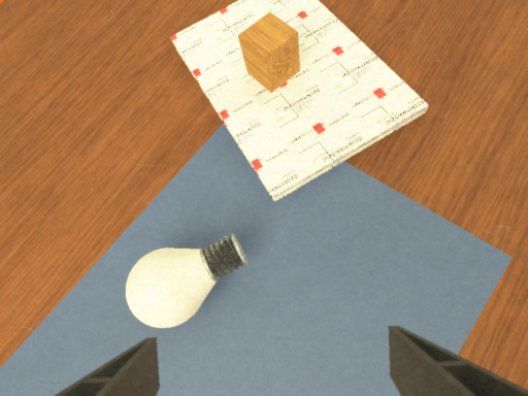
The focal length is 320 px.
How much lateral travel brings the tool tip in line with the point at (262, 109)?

0.5 cm to the left

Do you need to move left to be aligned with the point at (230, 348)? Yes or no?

yes

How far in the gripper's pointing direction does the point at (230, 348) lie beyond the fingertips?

approx. 12.4 cm

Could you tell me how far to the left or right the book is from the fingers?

3.6 cm to the right

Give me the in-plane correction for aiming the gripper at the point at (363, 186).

7.8 cm to the right; 5.5 cm up

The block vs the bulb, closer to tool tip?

the bulb

